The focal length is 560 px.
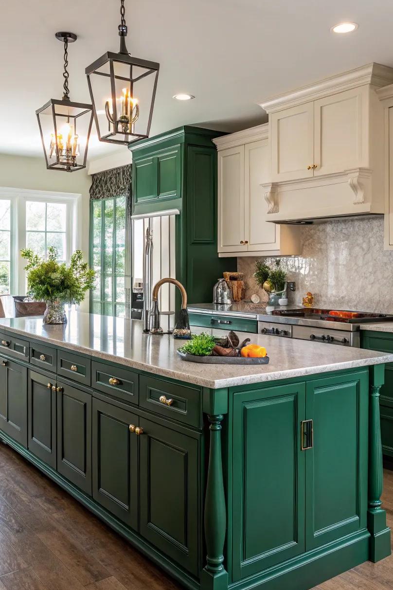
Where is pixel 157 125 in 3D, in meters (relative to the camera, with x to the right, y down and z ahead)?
(-0.38, -1.69, 5.49)

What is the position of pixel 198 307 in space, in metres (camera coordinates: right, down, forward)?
(0.02, 0.12, 5.31)

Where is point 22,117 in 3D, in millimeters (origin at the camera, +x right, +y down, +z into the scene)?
(-1657, -1689, 5268)

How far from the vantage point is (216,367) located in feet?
7.16

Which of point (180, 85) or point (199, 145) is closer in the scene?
point (180, 85)

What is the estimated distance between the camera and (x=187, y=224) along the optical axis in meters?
5.52

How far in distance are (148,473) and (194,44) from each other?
8.57 ft

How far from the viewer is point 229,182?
5.52 metres

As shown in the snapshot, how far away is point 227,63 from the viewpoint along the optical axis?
3812 millimetres

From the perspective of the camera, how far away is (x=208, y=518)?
1.98 metres

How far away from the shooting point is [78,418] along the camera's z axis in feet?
9.75

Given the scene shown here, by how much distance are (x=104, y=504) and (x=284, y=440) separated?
107 centimetres

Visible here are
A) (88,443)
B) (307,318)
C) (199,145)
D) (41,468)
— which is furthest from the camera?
(199,145)

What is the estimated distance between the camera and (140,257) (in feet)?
20.8

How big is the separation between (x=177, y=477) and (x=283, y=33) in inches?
103

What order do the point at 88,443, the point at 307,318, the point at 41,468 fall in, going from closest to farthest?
the point at 88,443 → the point at 41,468 → the point at 307,318

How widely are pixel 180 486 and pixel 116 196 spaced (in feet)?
17.8

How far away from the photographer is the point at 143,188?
6.19 meters

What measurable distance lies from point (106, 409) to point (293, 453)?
3.12ft

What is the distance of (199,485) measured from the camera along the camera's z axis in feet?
6.77

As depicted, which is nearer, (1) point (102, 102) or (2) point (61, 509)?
(2) point (61, 509)

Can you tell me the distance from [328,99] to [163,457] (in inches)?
120

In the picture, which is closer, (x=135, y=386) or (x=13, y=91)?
(x=135, y=386)
